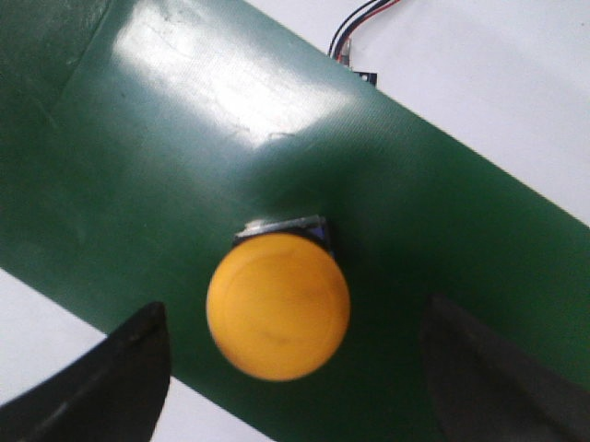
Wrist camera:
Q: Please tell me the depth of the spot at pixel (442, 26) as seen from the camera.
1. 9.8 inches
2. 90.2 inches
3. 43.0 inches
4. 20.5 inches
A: 1.
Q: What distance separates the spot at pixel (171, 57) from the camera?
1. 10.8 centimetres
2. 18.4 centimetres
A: 2.
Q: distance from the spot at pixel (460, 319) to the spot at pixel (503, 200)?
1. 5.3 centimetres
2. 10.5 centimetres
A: 2.
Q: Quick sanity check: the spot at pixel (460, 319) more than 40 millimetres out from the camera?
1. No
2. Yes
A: 2.
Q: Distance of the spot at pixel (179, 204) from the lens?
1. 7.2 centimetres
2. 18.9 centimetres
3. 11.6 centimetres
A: 2.
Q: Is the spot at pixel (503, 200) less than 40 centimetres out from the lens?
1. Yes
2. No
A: 1.
